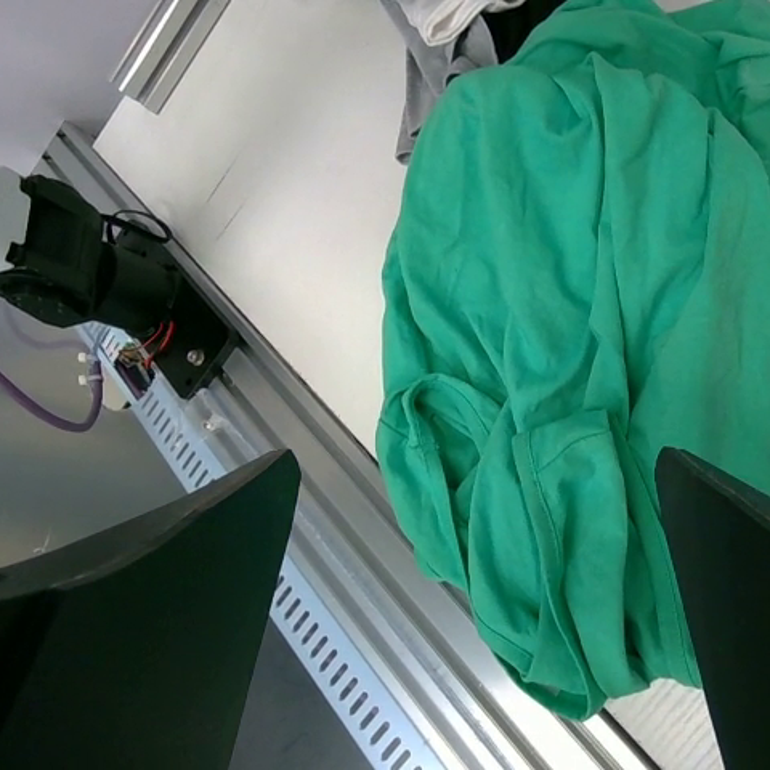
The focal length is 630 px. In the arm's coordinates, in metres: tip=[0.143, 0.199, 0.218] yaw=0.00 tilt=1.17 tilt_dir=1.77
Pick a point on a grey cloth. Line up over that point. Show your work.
Grey cloth: at (433, 64)
Where the gripper would land: (627, 506)
Gap right in the picture: about -0.111 m
Gap up in the picture: about 0.289 m
Picture right, in the arm's axes = (cos(yaw), sin(yaw)) = (cos(0.00), sin(0.00)) = (1.000, 0.000)
Picture up, in the arm's axes = (-sin(yaw), cos(yaw)) = (0.000, 1.000)
Move = gap right * picture right + gap up * picture up = -0.111 * (1.000, 0.000) + 0.289 * (0.000, 1.000) = (-0.111, 0.289) m
New position = tip + move = (0.143, 0.199) + (-0.111, 0.289) = (0.032, 0.488) m
Distance to move = sqrt((-0.111)^2 + 0.289^2) = 0.310 m
Lined up before moving (within 0.02 m)? 0.310 >= 0.02, so no
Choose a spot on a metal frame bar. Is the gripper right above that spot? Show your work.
Metal frame bar: at (408, 626)
Where the gripper would land: (627, 506)
Gap right in the picture: about -0.146 m
Gap up in the picture: about -0.066 m
Picture right, in the arm's axes = (cos(yaw), sin(yaw)) = (cos(0.00), sin(0.00)) = (1.000, 0.000)
Picture up, in the arm's axes = (-sin(yaw), cos(yaw)) = (0.000, 1.000)
Move = gap right * picture right + gap up * picture up = -0.146 * (1.000, 0.000) + (-0.066) * (0.000, 1.000) = (-0.146, -0.066) m
New position = tip + move = (0.143, 0.199) + (-0.146, -0.066) = (-0.003, 0.133) m
Distance to move = sqrt((-0.146)^2 + (-0.066)^2) = 0.160 m
Lined up (within 0.02 m)? 0.160 >= 0.02, so no
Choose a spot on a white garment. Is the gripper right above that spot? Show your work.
White garment: at (430, 23)
Where the gripper would land: (627, 506)
Gap right in the picture: about -0.100 m
Gap up in the picture: about 0.296 m
Picture right, in the arm's axes = (cos(yaw), sin(yaw)) = (cos(0.00), sin(0.00)) = (1.000, 0.000)
Picture up, in the arm's axes = (-sin(yaw), cos(yaw)) = (0.000, 1.000)
Move = gap right * picture right + gap up * picture up = -0.100 * (1.000, 0.000) + 0.296 * (0.000, 1.000) = (-0.100, 0.296) m
New position = tip + move = (0.143, 0.199) + (-0.100, 0.296) = (0.043, 0.495) m
Distance to move = sqrt((-0.100)^2 + 0.296^2) = 0.312 m
Lined up (within 0.02 m)? 0.312 >= 0.02, so no
